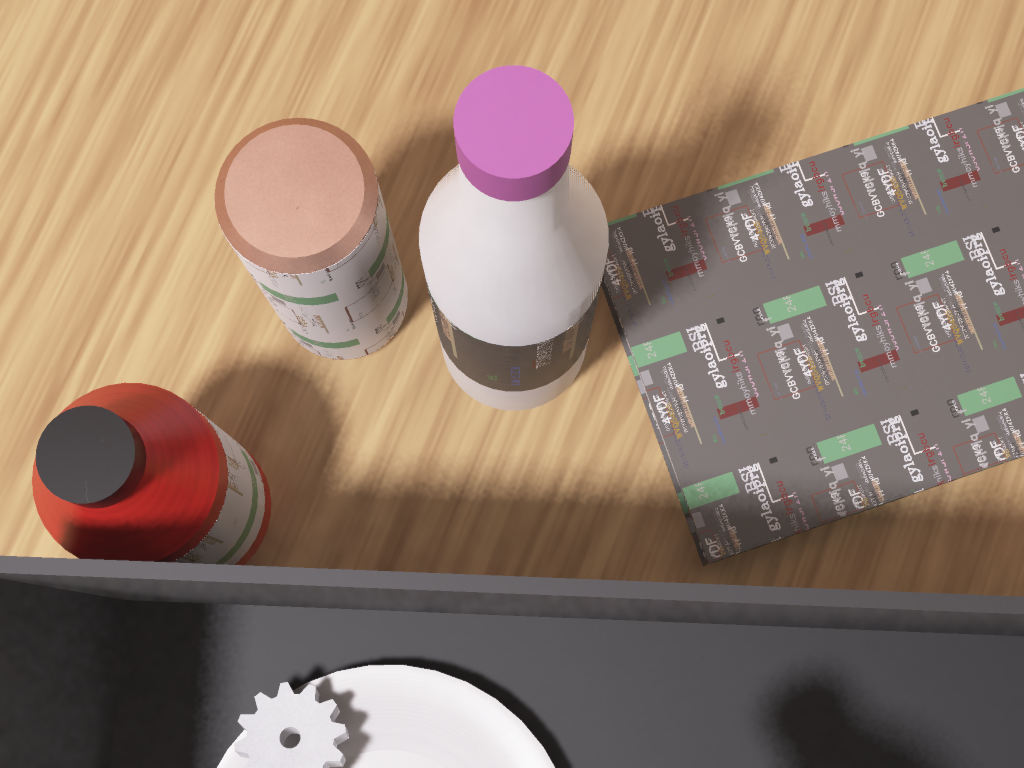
Estimate how far from the lens the can at pixel column 314, row 235 is. Roughly is fine. Write numbers in words. Answer: Four hundred thirty-four millimetres.
Which has the larger depth value, the bottle at pixel column 148, row 481 or the gear at pixel column 289, row 722? Answer: The gear.
Say the depth of the spot at pixel column 0, row 546. Roughly is fine. Write numbers in words. Answer: Five hundred forty-eight millimetres.
Is it the spot at pixel column 450, row 291 or the spot at pixel column 598, row 430 that's farther from the camera? Answer: The spot at pixel column 598, row 430.
Could you figure out which of the spot at pixel column 71, row 431 and the spot at pixel column 204, row 675 is farther away? Answer: The spot at pixel column 204, row 675.
For this image, determine the depth of the spot at pixel column 311, row 325. Roughly is fine. Write numbers in words. Answer: Five hundred three millimetres.
i need the depth for the spot at pixel column 360, row 266
Roughly is fine. Write numbers in words. Answer: Four hundred fifty-six millimetres.
